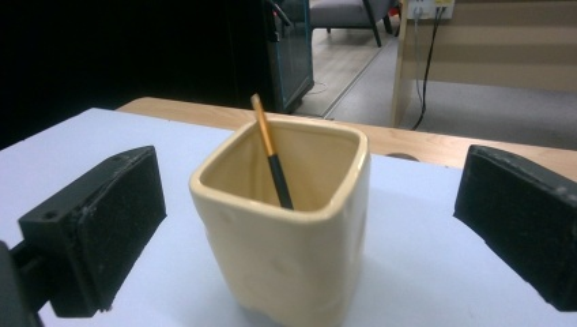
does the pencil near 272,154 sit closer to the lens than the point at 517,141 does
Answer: yes
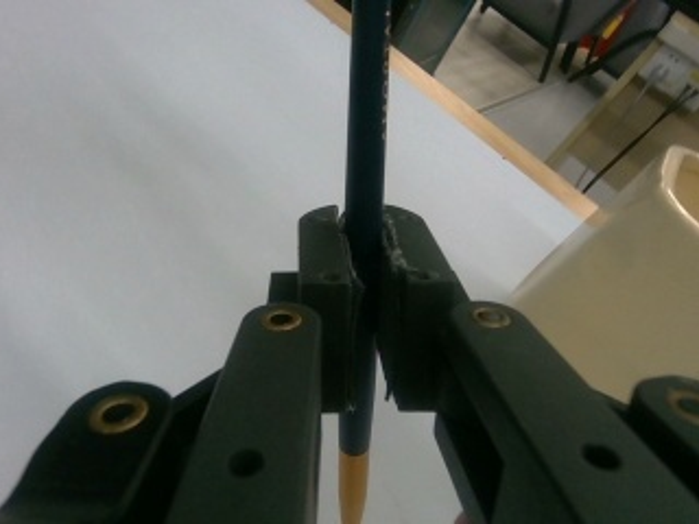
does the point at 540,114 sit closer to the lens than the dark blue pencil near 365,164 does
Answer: no
